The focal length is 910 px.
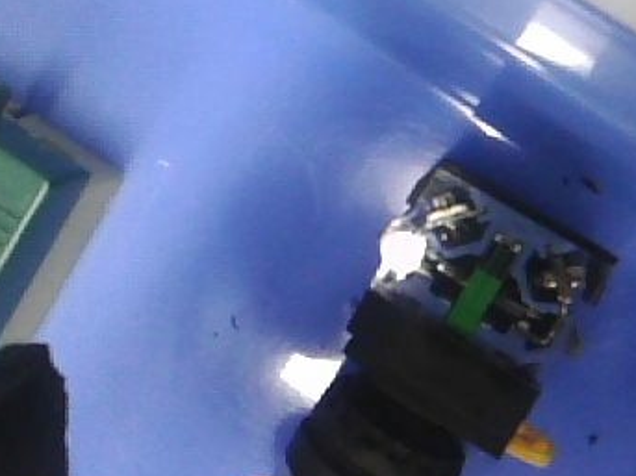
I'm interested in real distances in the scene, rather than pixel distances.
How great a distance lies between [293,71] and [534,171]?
0.05m

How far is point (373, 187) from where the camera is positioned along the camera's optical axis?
18.3 centimetres

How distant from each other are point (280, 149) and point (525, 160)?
5.1 cm

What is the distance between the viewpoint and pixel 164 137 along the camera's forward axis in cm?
19.5

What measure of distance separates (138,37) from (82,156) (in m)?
0.03

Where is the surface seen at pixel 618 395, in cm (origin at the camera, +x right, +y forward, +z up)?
(5.9, 17.9, -3.1)

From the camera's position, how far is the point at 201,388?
200 mm

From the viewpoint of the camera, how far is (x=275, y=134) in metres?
0.19

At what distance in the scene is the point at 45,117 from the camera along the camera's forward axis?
198 millimetres

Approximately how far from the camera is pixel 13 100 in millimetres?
198

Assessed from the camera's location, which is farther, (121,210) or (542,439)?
(121,210)

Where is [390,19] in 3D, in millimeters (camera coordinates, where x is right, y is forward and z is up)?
(13, 168, 41)

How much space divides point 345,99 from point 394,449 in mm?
70

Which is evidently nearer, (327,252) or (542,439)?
(542,439)

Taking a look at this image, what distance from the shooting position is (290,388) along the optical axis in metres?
0.19

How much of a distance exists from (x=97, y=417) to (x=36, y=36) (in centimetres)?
8.4

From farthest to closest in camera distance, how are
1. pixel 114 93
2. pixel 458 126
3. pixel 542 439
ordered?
1. pixel 114 93
2. pixel 458 126
3. pixel 542 439

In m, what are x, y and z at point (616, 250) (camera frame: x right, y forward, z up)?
(0.058, 0.175, -0.003)

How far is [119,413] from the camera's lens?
0.20 m

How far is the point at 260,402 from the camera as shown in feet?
0.64

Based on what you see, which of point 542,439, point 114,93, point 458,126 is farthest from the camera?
point 114,93

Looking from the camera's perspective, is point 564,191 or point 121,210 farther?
point 121,210

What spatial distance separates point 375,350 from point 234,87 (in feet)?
0.22
